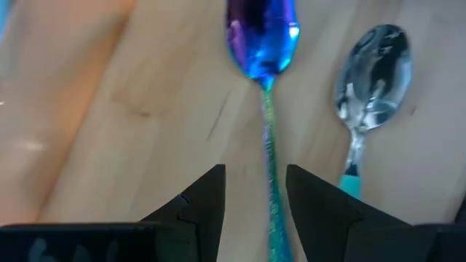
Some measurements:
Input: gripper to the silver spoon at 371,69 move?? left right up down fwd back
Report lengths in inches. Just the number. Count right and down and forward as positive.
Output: [+2.6, -1.7, +1.5]
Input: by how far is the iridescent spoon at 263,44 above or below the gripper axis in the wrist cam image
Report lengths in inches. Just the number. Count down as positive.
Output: -2.3
